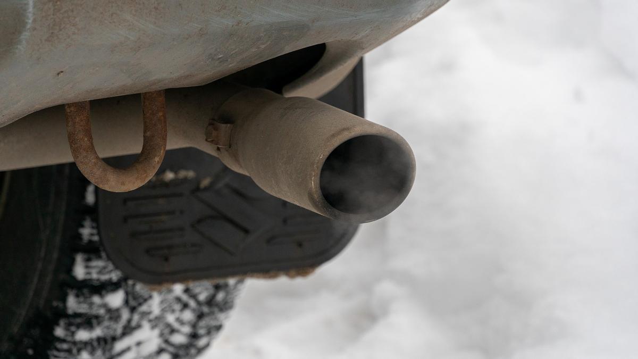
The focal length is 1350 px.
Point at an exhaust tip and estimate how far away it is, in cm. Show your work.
Position in the image: (367, 177)
Endpoints: (324, 203), (411, 150)
Span in the image = sqrt((411 - 324)^2 + (203 - 150)^2) = 102 px
Actual span ≈ 5.9 cm
Depth = focal length * actual span / span in the image = 1350 * 5.9 / 102 = 78.1 cm
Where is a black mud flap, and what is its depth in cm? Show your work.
Position in the image: (216, 219)
Endpoints: (103, 242), (354, 225)
Span in the image = sqrt((354 - 103)^2 + (242 - 225)^2) = 252 px
Actual span ≈ 22.2 cm
Depth = focal length * actual span / span in the image = 1350 * 22.2 / 252 = 118.9 cm
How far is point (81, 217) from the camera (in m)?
1.129
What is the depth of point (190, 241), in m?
1.189
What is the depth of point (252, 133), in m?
0.811
